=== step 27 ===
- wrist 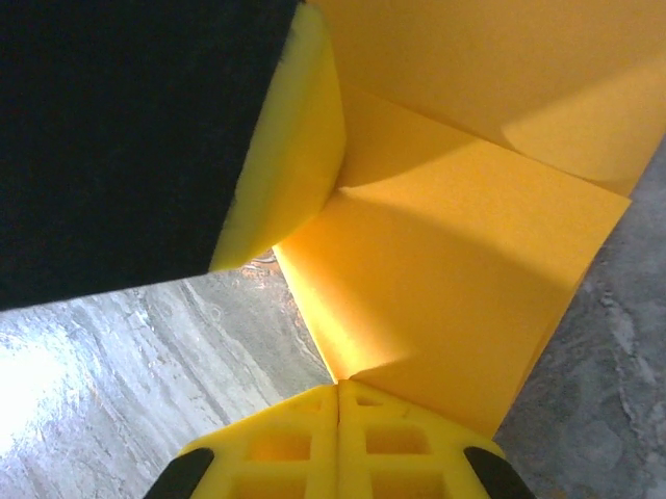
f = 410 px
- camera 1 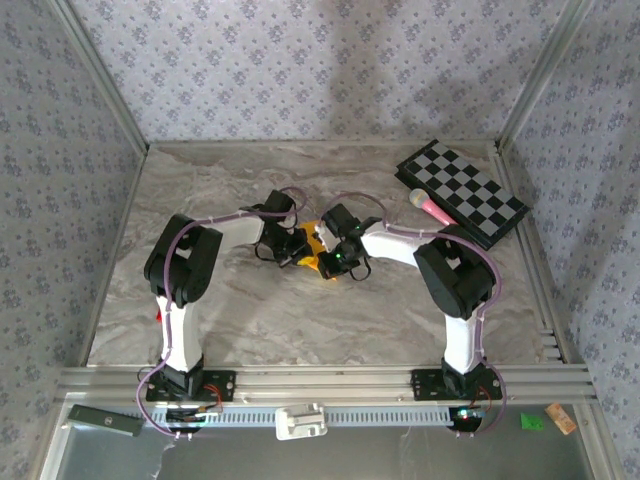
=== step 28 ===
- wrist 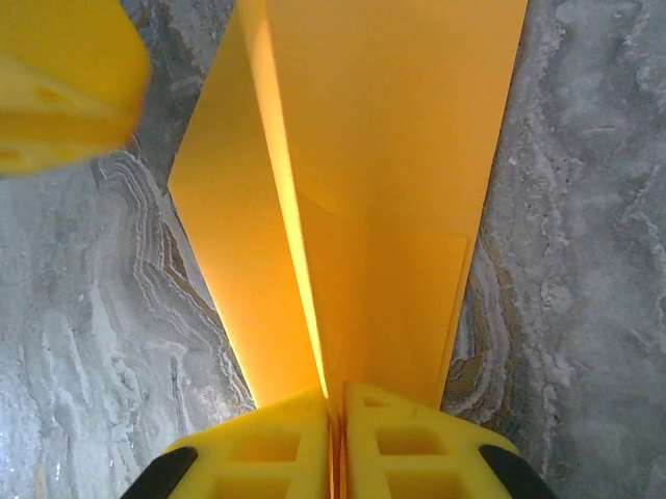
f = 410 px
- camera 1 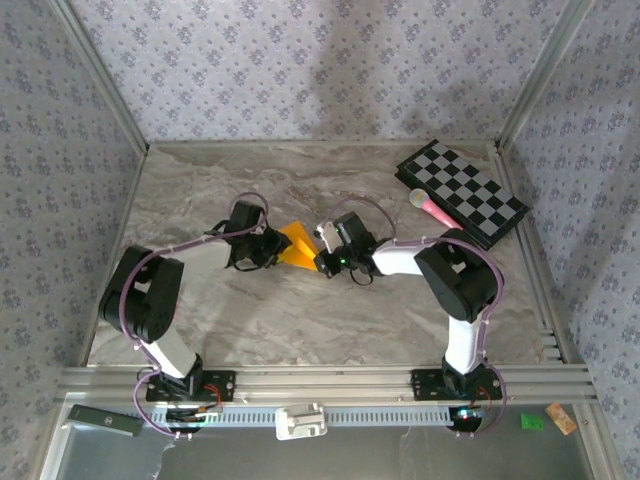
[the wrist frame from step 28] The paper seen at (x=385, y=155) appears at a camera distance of 105 millimetres.
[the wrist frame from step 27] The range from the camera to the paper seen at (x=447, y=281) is 79 millimetres.
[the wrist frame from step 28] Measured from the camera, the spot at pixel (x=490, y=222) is 98 millimetres away.
